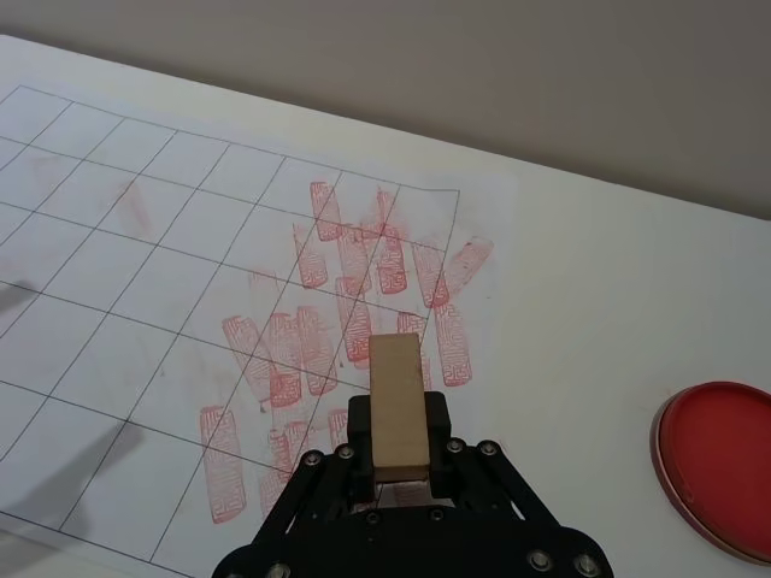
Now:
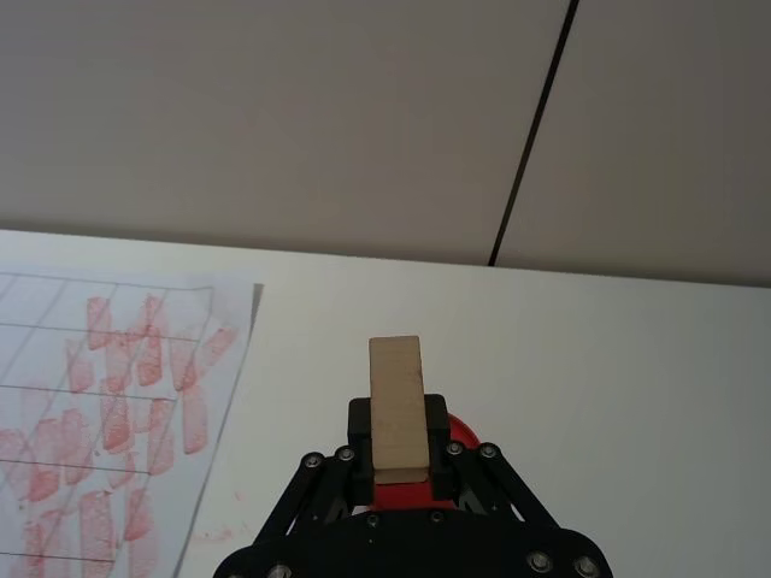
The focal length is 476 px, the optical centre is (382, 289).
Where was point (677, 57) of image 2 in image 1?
out of view
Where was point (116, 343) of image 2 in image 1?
[349, 238]
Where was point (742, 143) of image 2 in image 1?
out of view
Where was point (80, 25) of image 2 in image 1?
out of view
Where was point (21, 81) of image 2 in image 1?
out of view
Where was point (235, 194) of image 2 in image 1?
[499, 80]
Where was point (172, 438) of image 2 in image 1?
[427, 363]
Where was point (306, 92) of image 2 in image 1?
out of view
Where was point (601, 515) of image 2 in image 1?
out of view
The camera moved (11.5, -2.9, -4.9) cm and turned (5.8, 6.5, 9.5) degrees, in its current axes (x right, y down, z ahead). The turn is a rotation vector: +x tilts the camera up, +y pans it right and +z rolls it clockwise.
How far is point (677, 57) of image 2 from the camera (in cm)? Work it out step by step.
Match in image 1: out of view, so can't triangulate
Depth by eye ~ 22.7 cm
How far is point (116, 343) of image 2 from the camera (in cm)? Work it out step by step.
Match in image 1: (349, 238)
Lens distortion: small
With the camera's turn undone = (349, 238) rotated by (-5.8, -6.5, -9.5) degrees = (290, 297)
Parallax in x = 290 - 116 = 174 px
Pixels from centre = 290 - 382 = -92 px
Depth = (focal length * move right - pixels from centre * move ahead) / parallax = (476 * 11.5 - (-92) * (-4.9)) / 174 = (5474 - 450.8) / 174 = 5023.2 / 174 = 28.9 cm
